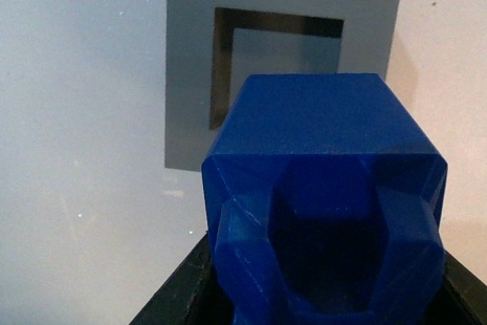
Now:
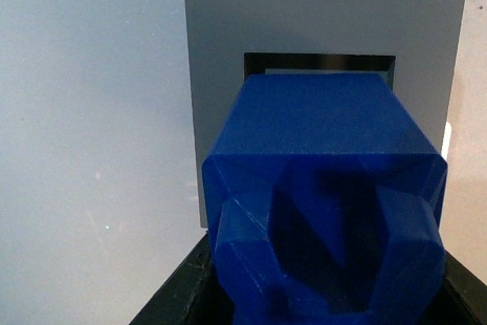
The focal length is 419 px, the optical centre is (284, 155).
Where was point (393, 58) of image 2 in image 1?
[342, 22]
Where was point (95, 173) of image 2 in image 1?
[75, 132]
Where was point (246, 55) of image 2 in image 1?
[216, 9]
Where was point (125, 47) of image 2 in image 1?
[113, 14]
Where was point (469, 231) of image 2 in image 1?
hidden
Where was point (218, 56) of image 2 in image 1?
[193, 9]
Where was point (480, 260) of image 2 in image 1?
hidden
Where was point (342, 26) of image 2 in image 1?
out of view
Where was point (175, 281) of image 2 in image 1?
on the gripper
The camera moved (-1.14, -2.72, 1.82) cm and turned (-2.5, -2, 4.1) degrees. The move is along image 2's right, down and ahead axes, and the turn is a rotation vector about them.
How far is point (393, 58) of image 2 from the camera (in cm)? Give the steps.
In image 1: (342, 22)
Lens distortion: small
With the camera's turn undone = (342, 22) rotated by (2.5, 2, -4.1) degrees = (347, -4)
Parallax in y = -4 − 58 = -62 px
Pixels from centre = -4 − 155 = -159 px
Depth = (focal length × move down − pixels from centre × move ahead) ÷ parallax = (419 × (-2.72) − (-159) × 1.82) ÷ (-62) = (-1139.68 − (-289.38)) ÷ (-62) = -850.3 ÷ (-62) = 13.7 cm
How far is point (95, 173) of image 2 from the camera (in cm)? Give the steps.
In image 1: (75, 132)
Lens distortion: small
With the camera's turn undone = (75, 132) rotated by (2.5, 2, -4.1) degrees = (91, 128)
Parallax in y = 128 − 173 = -45 px
Pixels from centre = 128 − 155 = -27 px
Depth = (focal length × move down − pixels from centre × move ahead) ÷ parallax = (419 × (-2.72) − (-27) × 1.82) ÷ (-45) = (-1139.68 − (-49.14)) ÷ (-45) = -1090.54 ÷ (-45) = 24.2 cm
